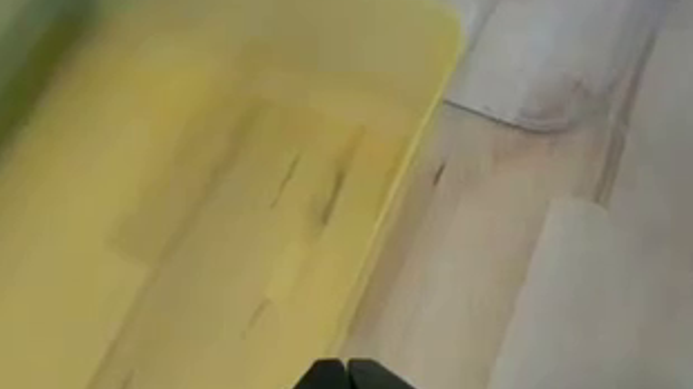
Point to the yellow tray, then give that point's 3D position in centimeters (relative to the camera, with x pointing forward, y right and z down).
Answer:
[14,240], at (27.8, -13.3, 1.8)

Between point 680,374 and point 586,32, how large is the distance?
155 mm

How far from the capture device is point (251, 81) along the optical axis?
317mm

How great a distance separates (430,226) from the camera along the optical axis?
0.929ft

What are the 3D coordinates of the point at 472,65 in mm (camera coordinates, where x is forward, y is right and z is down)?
(324, 53, -54)

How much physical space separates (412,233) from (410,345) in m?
0.045

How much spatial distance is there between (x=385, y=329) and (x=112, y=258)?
109mm

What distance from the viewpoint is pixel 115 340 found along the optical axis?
10.13 inches

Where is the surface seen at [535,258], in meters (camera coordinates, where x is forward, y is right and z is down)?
(0.276, 0.070, 0.024)

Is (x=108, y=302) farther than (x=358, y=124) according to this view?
No

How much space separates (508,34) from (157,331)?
0.199m

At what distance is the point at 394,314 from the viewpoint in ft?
0.866

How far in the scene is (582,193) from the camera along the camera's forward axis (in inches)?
11.45

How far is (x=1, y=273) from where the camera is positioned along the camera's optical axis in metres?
0.271

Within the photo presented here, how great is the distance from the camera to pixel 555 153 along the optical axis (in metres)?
0.300

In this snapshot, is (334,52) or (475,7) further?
(475,7)

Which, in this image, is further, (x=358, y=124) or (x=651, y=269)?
(x=358, y=124)

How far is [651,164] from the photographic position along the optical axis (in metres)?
0.297
